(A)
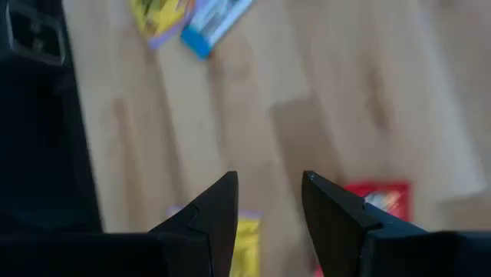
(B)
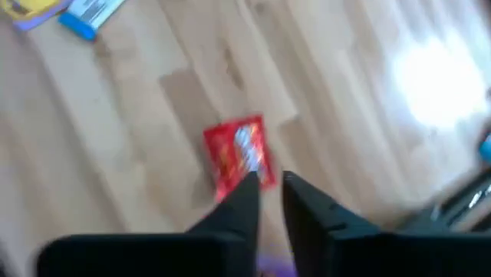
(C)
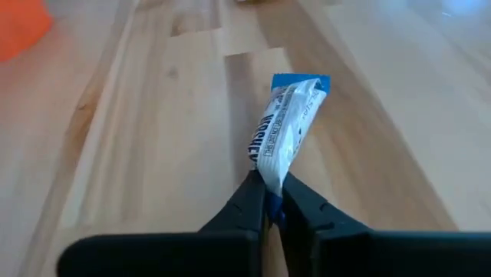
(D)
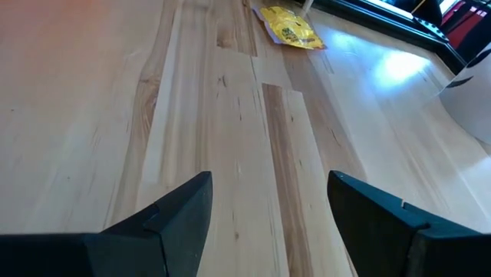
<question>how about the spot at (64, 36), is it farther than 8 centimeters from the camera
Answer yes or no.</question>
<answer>yes</answer>
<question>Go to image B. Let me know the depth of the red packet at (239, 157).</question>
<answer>27 centimeters</answer>
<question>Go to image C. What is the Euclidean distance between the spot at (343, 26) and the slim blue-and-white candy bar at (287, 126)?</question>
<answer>13 centimeters</answer>
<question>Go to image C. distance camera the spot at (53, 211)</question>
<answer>12 centimeters</answer>
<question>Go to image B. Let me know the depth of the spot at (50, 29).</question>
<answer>24 centimeters</answer>
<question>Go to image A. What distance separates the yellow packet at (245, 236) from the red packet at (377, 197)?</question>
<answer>10 centimeters</answer>
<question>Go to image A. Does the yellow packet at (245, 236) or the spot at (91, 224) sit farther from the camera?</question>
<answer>the spot at (91, 224)</answer>
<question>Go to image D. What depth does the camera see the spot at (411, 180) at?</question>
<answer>23 centimeters</answer>
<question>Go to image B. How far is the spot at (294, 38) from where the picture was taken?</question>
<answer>31 centimeters</answer>
